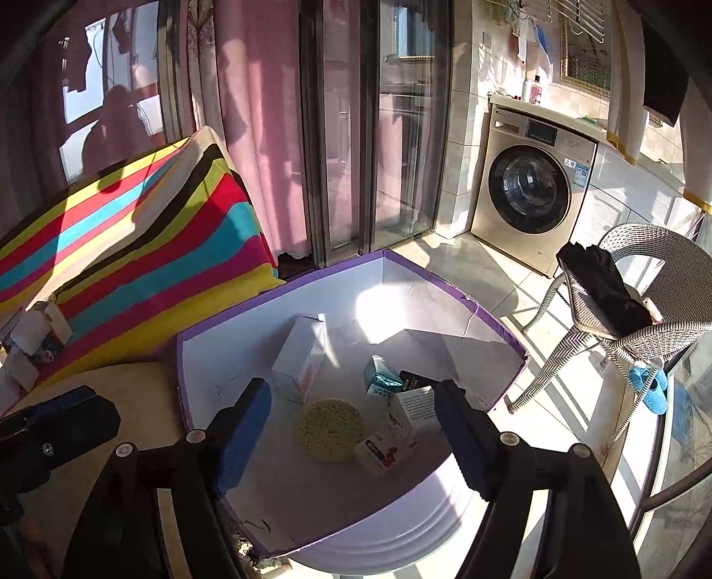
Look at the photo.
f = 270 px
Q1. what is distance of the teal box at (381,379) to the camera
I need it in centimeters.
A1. 30.7 cm

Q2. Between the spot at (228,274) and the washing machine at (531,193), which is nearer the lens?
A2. the spot at (228,274)

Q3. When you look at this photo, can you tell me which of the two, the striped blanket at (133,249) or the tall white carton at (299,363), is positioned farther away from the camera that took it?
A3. the striped blanket

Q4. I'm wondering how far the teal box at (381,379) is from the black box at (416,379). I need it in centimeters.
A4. 4.2 cm

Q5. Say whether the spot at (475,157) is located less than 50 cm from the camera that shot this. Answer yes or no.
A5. no

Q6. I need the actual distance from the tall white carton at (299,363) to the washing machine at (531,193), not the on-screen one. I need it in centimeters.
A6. 150.7 cm

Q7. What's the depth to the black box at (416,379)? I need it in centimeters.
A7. 30.7 cm

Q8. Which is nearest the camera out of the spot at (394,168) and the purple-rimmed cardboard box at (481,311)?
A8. the purple-rimmed cardboard box at (481,311)

